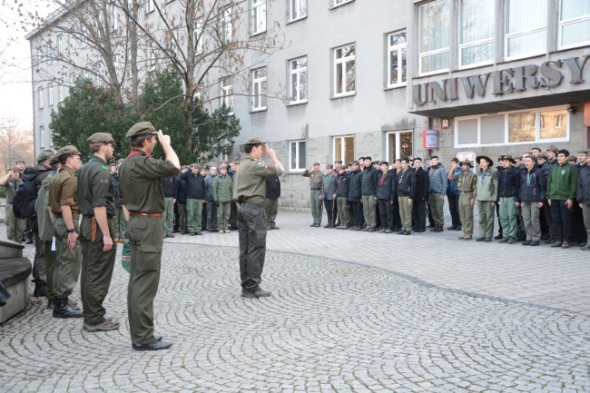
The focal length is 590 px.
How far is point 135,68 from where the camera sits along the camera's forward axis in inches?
968

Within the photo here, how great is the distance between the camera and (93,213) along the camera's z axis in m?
6.06

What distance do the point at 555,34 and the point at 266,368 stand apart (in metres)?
13.8

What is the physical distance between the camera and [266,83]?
27.5 metres

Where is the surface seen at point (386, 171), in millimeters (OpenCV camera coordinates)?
(2473, -664, 16031)

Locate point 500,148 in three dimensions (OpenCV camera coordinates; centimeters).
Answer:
(611, -143, 1756)

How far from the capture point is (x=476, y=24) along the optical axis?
1758 cm

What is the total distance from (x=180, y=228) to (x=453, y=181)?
7.96 meters

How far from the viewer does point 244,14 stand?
91.8 feet

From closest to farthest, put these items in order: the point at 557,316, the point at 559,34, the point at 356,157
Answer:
1. the point at 557,316
2. the point at 559,34
3. the point at 356,157

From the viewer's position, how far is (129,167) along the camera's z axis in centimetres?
542

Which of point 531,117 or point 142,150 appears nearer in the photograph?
point 142,150

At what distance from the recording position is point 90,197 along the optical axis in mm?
6074

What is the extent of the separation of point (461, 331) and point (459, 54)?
44.9 feet

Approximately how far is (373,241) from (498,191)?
309 centimetres

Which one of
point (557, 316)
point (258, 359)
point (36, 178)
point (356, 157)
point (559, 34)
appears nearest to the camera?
point (258, 359)

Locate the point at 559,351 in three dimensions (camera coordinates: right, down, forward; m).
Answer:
(2.27, 1.33, 5.07)

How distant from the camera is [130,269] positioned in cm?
561

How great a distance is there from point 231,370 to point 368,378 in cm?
110

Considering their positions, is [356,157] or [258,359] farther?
[356,157]

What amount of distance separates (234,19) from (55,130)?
11769mm

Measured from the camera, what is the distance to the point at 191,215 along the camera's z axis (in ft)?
54.5

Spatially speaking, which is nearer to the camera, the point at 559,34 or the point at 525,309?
the point at 525,309
